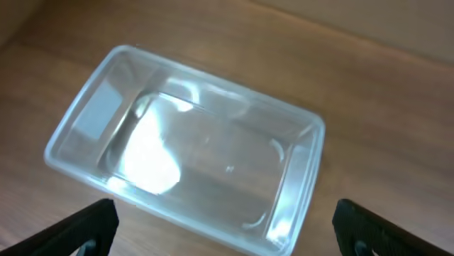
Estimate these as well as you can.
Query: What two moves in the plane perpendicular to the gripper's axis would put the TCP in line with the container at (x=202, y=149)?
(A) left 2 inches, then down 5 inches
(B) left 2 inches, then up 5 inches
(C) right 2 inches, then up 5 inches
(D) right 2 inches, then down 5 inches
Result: (A)
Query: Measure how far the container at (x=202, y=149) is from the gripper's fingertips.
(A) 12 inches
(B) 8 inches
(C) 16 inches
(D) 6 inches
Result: (A)
